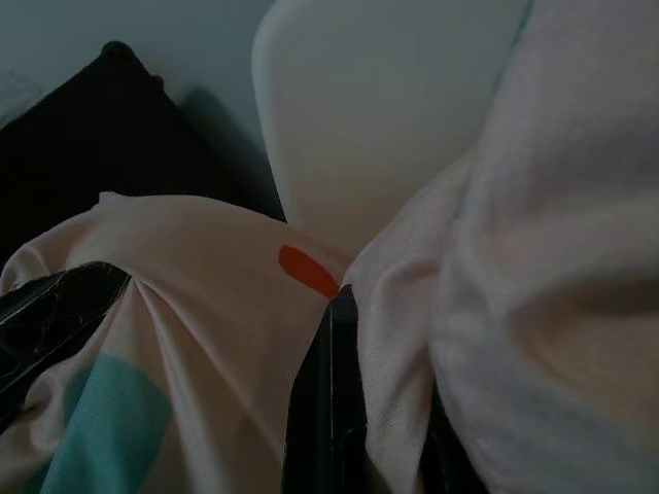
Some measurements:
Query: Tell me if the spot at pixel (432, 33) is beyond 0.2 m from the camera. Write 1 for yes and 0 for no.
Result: 1
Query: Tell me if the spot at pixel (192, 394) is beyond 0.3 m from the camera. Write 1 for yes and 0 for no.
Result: 0
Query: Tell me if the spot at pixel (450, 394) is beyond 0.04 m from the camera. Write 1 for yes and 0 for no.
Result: 1
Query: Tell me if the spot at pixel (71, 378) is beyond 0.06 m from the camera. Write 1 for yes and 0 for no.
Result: 1
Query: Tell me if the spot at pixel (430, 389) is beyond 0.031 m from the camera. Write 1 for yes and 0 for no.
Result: 1
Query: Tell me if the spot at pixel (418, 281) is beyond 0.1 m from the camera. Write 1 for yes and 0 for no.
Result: 0
